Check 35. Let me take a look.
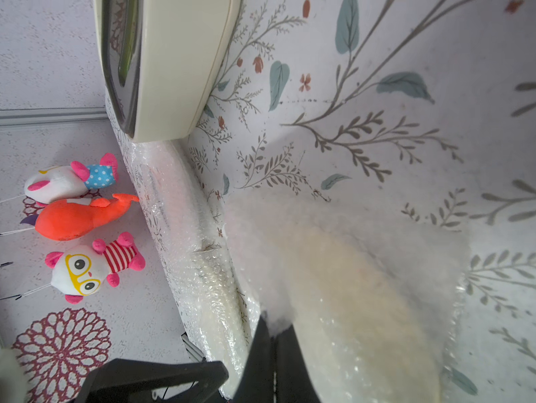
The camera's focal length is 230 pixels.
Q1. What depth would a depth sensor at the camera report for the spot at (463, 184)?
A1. approximately 100 millimetres

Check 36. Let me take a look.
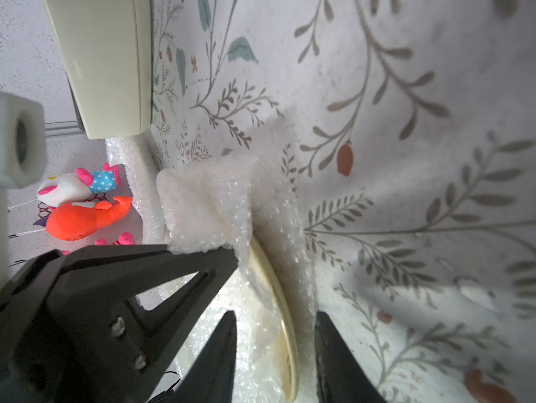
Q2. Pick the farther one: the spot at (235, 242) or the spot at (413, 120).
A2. the spot at (235, 242)

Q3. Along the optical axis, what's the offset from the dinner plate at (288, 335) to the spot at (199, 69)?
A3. approximately 28 millimetres

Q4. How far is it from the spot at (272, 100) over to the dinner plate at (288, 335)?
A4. approximately 117 millimetres

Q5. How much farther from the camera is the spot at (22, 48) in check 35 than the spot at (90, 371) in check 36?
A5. 387 millimetres

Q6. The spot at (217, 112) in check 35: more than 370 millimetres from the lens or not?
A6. no

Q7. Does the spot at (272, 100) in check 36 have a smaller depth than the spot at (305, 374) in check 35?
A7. no

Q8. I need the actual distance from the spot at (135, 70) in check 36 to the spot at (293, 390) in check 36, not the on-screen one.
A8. approximately 280 millimetres

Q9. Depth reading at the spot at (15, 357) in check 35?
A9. approximately 572 millimetres

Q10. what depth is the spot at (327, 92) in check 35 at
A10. approximately 139 millimetres

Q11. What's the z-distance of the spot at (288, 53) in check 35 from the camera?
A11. approximately 152 millimetres

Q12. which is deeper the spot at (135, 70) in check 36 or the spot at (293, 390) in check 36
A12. the spot at (135, 70) in check 36

